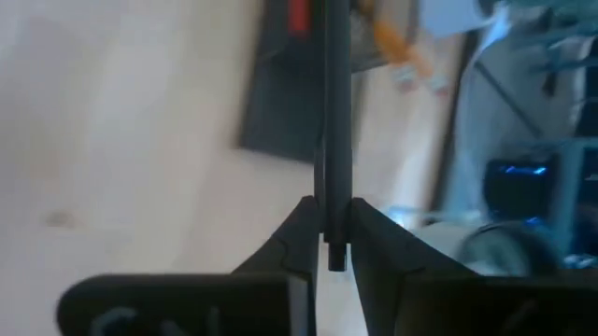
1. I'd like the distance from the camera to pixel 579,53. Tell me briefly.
The picture puts pixel 579,53 at a depth of 282.9 centimetres.
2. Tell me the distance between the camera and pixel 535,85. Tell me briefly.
From the lens, pixel 535,85 is about 309.7 centimetres away.
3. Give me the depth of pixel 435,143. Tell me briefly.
The camera is separated from pixel 435,143 by 49.6 centimetres.
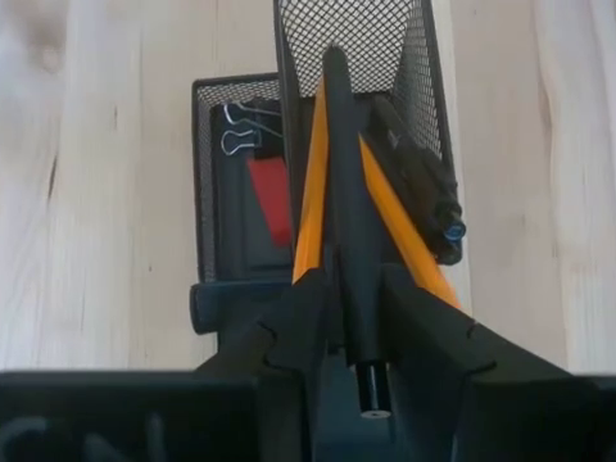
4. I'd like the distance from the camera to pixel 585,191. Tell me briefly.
The picture puts pixel 585,191 at a depth of 22.4 centimetres.
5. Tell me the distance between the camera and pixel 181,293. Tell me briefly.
From the lens, pixel 181,293 is about 23.2 centimetres away.
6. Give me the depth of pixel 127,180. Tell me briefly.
The camera is separated from pixel 127,180 by 24.4 centimetres.
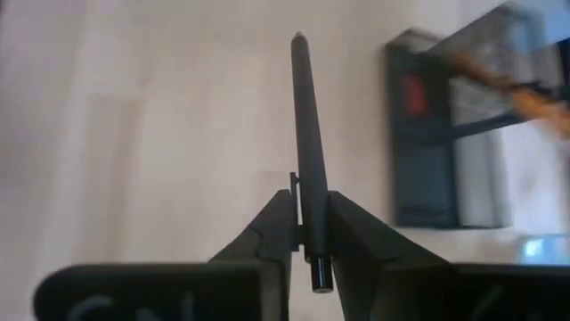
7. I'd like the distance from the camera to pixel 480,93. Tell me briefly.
The picture puts pixel 480,93 at a depth of 33.2 centimetres.
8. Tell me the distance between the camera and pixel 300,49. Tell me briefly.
From the lens, pixel 300,49 is about 16.8 centimetres away.
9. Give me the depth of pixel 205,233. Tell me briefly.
The camera is separated from pixel 205,233 by 22.5 centimetres.
